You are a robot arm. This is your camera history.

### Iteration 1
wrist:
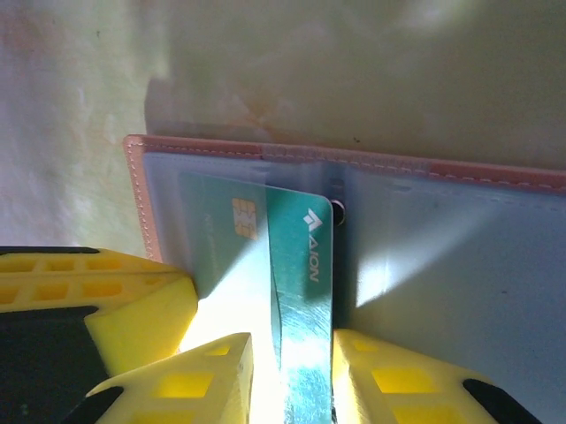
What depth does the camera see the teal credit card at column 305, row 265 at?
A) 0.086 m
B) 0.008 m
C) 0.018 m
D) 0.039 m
A

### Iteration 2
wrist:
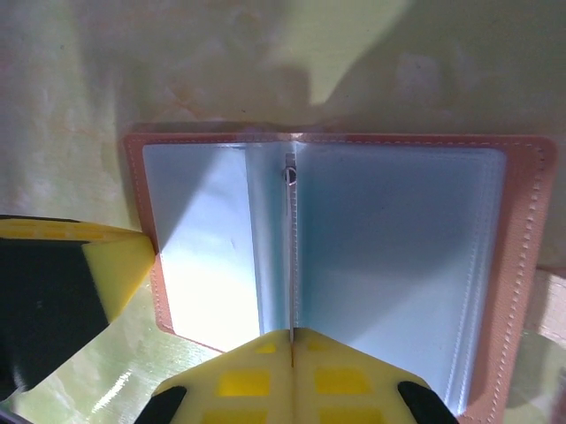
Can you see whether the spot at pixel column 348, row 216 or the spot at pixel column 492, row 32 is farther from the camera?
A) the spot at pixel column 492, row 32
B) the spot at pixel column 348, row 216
B
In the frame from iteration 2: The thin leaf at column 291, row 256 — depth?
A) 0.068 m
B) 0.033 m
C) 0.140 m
C
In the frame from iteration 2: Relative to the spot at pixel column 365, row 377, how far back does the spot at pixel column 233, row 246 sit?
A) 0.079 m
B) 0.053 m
A
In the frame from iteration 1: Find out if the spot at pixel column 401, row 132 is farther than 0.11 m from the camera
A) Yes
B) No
B
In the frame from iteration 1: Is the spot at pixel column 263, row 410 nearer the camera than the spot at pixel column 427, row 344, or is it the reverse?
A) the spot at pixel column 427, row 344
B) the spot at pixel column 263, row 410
A
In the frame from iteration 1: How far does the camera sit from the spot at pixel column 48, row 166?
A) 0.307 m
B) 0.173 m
B
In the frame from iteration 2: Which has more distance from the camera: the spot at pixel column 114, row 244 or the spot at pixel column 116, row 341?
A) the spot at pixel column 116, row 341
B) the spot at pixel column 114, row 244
A
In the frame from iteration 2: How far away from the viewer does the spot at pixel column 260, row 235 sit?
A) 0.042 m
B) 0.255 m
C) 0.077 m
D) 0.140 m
D
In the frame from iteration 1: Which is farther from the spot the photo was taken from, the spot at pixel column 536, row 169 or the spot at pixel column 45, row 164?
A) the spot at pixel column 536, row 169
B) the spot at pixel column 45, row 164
B
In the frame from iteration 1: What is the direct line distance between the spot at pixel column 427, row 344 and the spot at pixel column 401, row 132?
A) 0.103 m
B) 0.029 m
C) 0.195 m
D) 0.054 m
D
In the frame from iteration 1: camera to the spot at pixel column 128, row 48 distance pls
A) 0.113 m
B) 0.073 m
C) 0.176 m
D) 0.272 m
A
